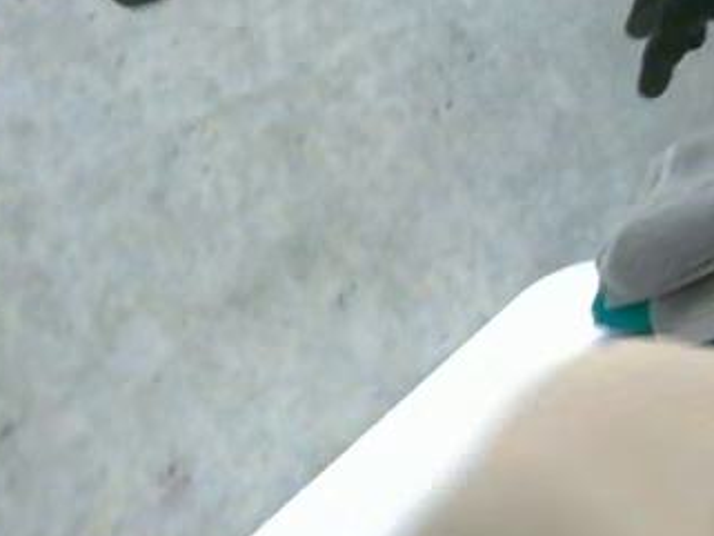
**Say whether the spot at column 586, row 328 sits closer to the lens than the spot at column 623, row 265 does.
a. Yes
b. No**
b.

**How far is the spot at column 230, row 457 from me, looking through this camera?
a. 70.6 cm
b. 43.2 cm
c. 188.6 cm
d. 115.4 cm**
a.

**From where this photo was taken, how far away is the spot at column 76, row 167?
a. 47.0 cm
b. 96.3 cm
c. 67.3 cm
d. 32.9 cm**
c.

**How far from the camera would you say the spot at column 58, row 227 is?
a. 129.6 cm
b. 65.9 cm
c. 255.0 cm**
b.

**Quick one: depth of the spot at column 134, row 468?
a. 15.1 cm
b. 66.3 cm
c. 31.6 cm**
b.

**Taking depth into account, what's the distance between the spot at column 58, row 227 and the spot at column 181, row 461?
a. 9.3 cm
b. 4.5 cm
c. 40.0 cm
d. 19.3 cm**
d.

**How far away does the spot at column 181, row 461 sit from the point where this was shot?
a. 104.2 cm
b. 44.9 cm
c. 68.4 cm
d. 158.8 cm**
c.

